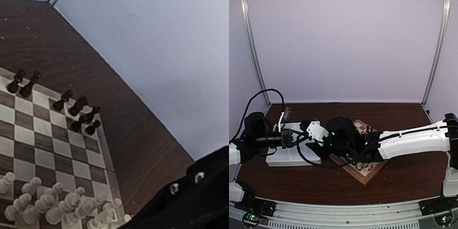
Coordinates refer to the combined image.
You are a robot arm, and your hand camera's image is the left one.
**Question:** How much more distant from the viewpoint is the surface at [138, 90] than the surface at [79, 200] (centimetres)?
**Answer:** Looks like 49.6 cm.

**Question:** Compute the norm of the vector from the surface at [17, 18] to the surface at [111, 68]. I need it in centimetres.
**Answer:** About 30.1 cm, straight-line.

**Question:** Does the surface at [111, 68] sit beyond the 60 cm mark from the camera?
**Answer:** Yes

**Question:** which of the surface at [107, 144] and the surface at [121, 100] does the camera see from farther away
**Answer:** The surface at [121, 100] is farther.

